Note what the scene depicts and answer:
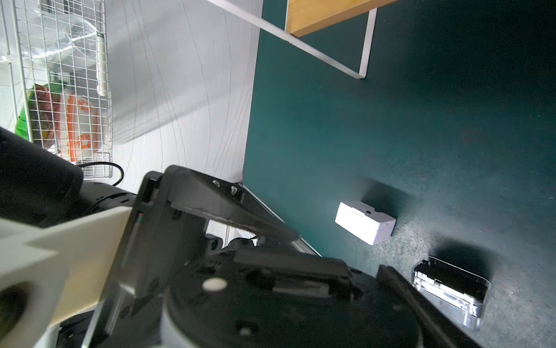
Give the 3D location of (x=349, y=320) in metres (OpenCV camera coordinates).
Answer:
(0.021, 0.043, 0.061)

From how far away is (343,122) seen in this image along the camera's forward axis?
341 millimetres

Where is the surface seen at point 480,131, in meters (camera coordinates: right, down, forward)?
(0.217, -0.040, 0.213)

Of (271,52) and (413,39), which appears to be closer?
(413,39)

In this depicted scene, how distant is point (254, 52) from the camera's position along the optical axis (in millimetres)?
567

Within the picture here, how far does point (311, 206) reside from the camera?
0.399m

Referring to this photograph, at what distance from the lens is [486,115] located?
0.209m

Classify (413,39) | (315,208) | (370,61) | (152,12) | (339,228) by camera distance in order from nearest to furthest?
(413,39) → (370,61) → (339,228) → (315,208) → (152,12)

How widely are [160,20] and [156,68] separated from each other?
0.096 metres

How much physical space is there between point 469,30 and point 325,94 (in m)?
0.201

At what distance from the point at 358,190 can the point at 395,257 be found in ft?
0.336

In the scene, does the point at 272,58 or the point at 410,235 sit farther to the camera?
the point at 272,58

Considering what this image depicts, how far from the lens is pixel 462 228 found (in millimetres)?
224

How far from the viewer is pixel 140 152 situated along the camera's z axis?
50.1 centimetres

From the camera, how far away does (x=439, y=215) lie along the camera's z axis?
0.790 ft

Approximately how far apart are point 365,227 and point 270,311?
0.731 feet

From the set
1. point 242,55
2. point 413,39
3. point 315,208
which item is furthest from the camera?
point 242,55

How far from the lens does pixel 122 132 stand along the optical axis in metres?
0.468

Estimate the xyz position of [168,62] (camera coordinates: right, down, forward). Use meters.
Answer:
(-0.279, -0.248, 0.479)

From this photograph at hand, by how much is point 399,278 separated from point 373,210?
230 mm

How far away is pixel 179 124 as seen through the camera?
1.751ft

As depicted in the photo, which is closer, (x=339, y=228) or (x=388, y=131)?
(x=388, y=131)

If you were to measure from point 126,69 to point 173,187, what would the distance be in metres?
0.493
